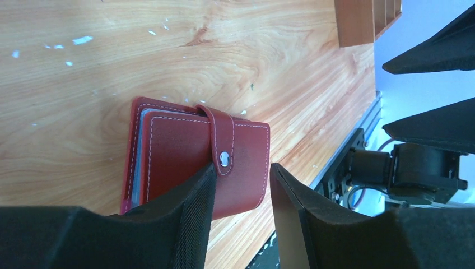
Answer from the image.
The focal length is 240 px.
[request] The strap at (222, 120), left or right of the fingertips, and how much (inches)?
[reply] Left: 0.5 in
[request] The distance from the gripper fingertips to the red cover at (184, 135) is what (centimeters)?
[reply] 4.2 cm
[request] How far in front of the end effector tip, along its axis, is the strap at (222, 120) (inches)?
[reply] 0.8 in
